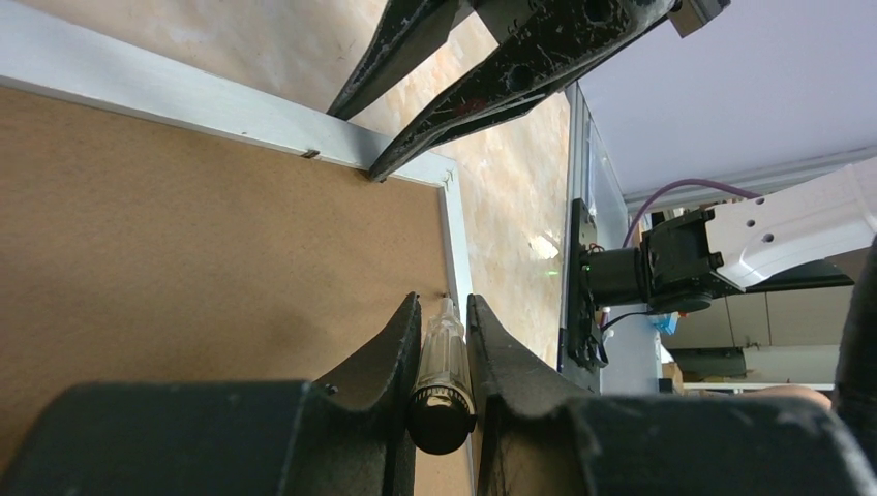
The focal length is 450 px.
<question>I'd like to know the width of the dark round stub at (440, 423). Answer in centimeters.</question>
<answer>1.3</answer>
<question>How far into the scene is the dark round stub at (440, 423), counting from the camera in centimeters?</question>
<answer>8.8</answer>
